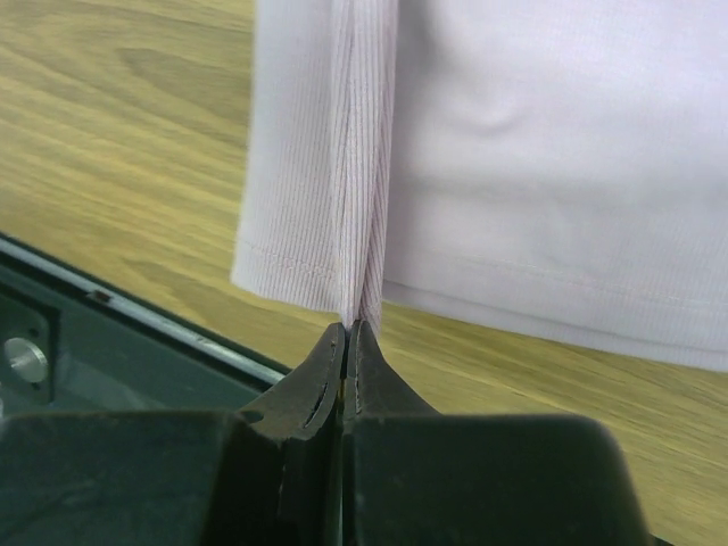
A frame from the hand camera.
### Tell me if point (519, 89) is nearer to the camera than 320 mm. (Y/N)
Y

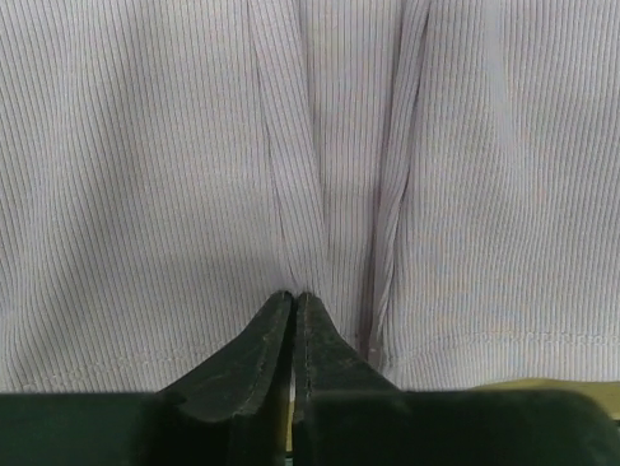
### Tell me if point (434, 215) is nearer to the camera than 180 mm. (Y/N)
Y

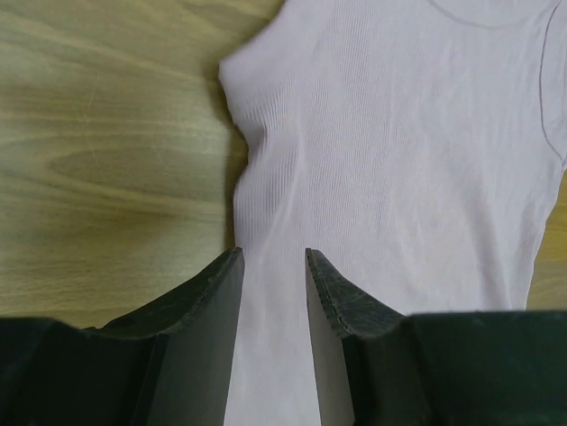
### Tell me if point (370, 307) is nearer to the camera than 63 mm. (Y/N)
N

